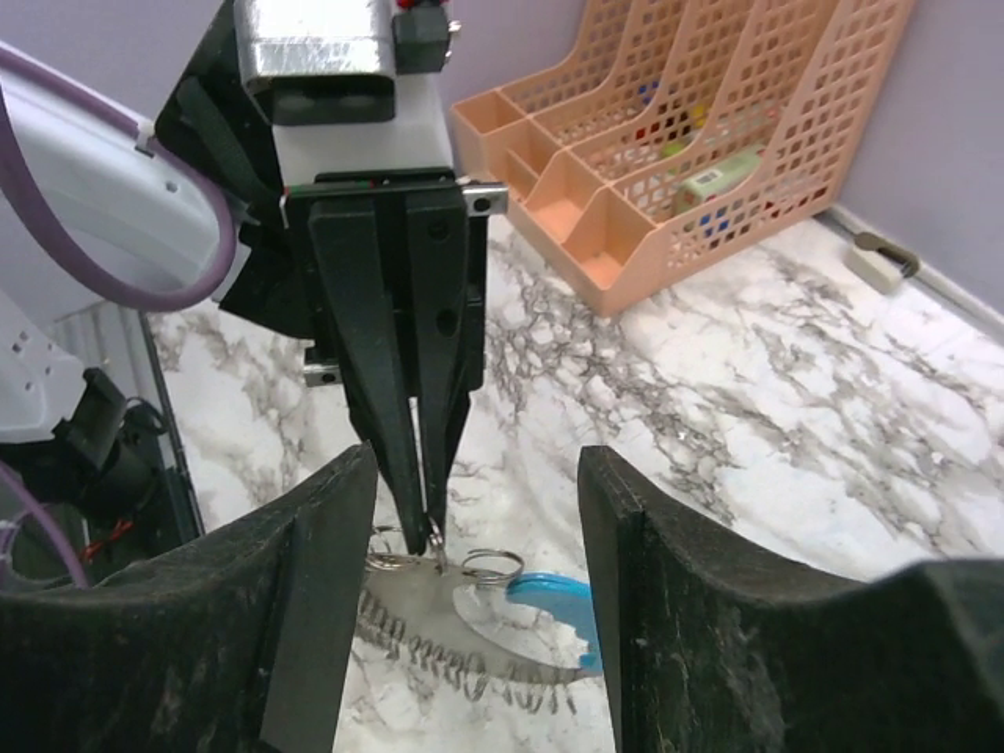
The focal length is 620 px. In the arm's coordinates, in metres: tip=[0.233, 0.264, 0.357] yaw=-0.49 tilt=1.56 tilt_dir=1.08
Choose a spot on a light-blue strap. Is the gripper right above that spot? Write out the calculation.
Light-blue strap: pixel (556, 595)
Going straight down, the gripper lands at: (508, 593)
Error right in the image: about 0.017 m
Error up in the image: about -0.001 m
Image right, in the arm's axes = (cos(yaw), sin(yaw)) = (cos(-0.49), sin(-0.49)) = (0.882, -0.471)
Image up, in the arm's axes = (-sin(yaw), cos(yaw)) = (0.471, 0.882)
Move = error right * image right + error up * image up = 0.017 * (0.882, -0.471) + (-0.001) * (0.471, 0.882) = (0.015, -0.009) m
Goal = tip + move = (0.233, 0.264) + (0.015, -0.009) = (0.248, 0.255) m
Length of the move = sqrt(0.015^2 + (-0.009)^2) = 0.017 m
Lined up (within 0.02 m)? 0.017 < 0.02, so yes
